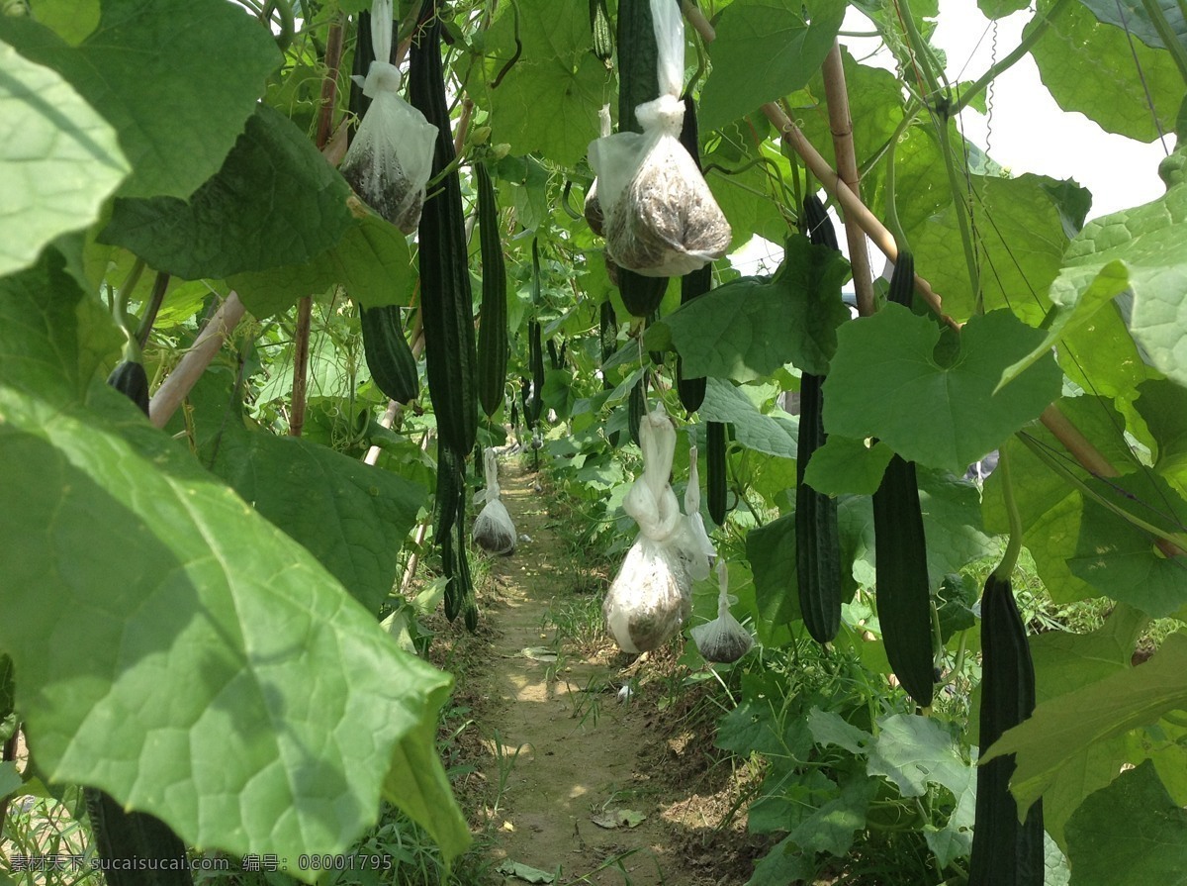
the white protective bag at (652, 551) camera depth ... 195 cm
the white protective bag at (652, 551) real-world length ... 34 cm
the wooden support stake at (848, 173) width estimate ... 2 cm
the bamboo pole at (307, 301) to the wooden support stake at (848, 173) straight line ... 67 cm
